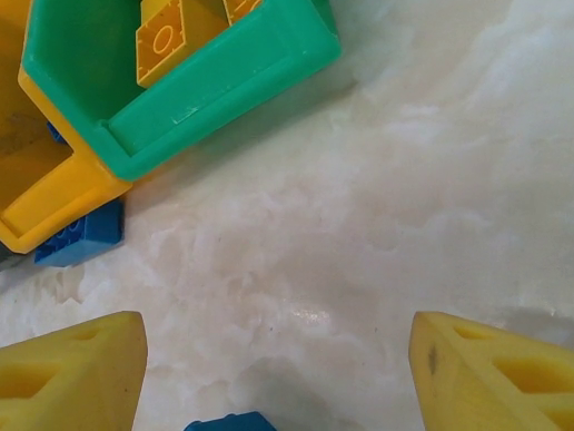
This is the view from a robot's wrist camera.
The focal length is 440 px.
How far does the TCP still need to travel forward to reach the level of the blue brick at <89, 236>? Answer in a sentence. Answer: Measured along the approach axis, the fingertips are short of the blue brick at <89, 236> by 12.9 cm.
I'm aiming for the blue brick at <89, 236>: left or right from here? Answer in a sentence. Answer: For alignment with the blue brick at <89, 236>, the direction of travel is left.
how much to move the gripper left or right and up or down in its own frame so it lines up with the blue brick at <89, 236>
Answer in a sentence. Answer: To center the blue brick at <89, 236> on the tool axis, the gripper moves 10.1 cm left and 6.4 cm down.
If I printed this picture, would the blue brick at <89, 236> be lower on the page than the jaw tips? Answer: No.
